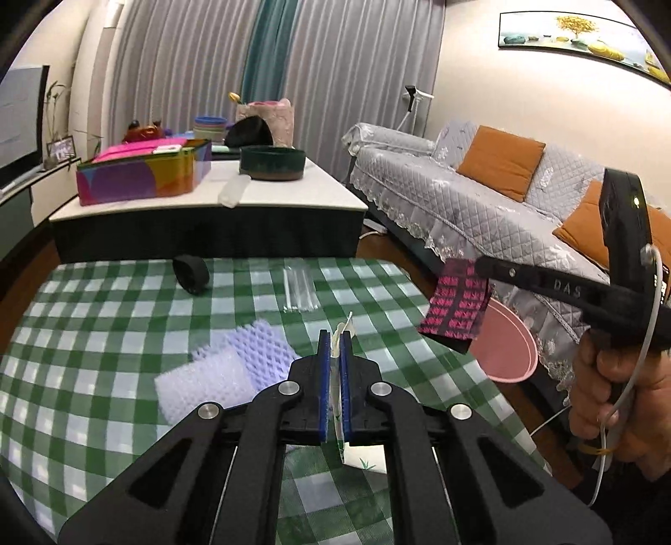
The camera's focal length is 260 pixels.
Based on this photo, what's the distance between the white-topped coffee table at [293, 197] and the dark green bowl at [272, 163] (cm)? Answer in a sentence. The white-topped coffee table at [293, 197] and the dark green bowl at [272, 163] are 11.3 cm apart.
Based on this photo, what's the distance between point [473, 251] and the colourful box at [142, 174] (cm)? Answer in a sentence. Point [473, 251] and the colourful box at [142, 174] are 93.1 cm apart.
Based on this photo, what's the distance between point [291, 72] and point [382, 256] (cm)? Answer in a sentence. Point [291, 72] and point [382, 256] are 174.1 cm apart.
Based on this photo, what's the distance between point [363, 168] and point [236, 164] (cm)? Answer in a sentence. Point [363, 168] and point [236, 164] are 114.7 cm apart.
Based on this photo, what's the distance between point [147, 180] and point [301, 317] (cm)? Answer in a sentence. Point [147, 180] and point [301, 317] are 32.7 cm apart.
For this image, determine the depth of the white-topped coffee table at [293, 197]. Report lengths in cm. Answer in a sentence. In this image, the depth of the white-topped coffee table at [293, 197] is roughly 41.3 cm.
